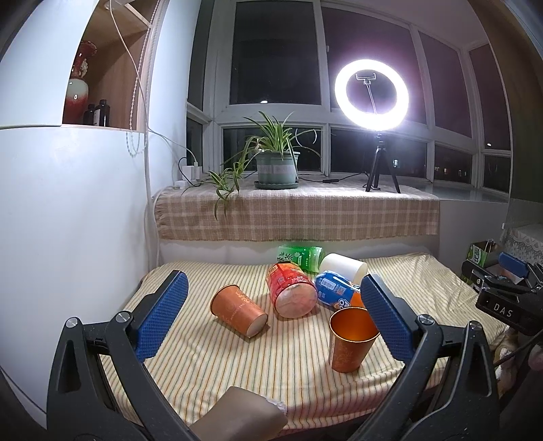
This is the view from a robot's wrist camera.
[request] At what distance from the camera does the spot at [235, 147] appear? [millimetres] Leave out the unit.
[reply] 1263
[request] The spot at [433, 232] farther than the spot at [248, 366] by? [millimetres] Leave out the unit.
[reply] 308
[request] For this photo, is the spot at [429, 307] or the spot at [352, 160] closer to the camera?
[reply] spot at [429, 307]
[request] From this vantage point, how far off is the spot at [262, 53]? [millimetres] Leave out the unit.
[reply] 1090
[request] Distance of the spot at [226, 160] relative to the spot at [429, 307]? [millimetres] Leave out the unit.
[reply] 1222
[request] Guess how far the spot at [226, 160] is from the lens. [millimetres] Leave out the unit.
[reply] 1236
